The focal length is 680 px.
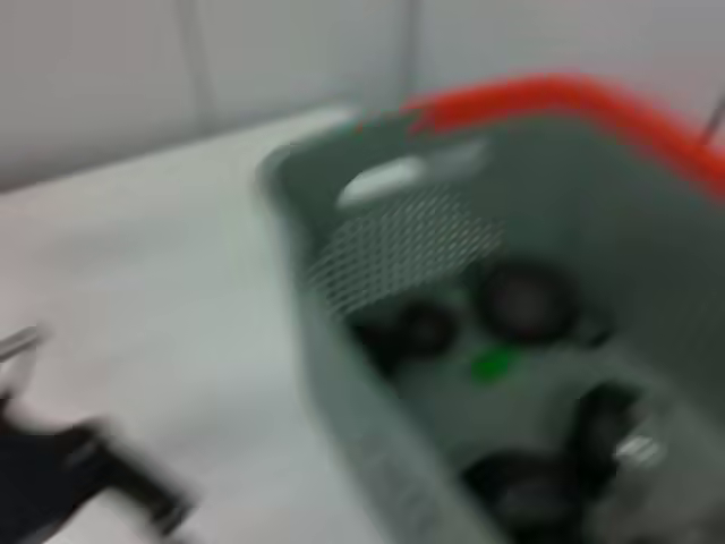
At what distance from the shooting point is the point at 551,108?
0.480m

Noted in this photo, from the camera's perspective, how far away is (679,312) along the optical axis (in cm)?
47.1

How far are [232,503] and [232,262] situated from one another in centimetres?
22.3

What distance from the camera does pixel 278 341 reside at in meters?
0.536

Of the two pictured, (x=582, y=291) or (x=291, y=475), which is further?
(x=582, y=291)

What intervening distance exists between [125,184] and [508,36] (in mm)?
381

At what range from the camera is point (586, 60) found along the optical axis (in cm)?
53.7

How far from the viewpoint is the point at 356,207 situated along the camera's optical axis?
450 mm

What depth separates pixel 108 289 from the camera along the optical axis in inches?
22.33

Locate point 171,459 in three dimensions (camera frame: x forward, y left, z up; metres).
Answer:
(0.462, 0.132, -0.123)

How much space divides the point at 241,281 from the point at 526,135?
26.0cm

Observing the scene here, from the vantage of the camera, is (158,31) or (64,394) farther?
(158,31)

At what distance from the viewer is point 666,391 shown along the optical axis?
51.6 cm

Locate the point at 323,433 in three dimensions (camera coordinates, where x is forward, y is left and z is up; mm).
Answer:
(478, 32, -110)

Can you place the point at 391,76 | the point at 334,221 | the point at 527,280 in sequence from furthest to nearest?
1. the point at 391,76
2. the point at 527,280
3. the point at 334,221

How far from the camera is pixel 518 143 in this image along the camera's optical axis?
1.576ft

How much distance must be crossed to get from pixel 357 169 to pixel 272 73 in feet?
1.088

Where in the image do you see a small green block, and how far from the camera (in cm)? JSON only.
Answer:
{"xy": [493, 363], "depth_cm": 53.2}
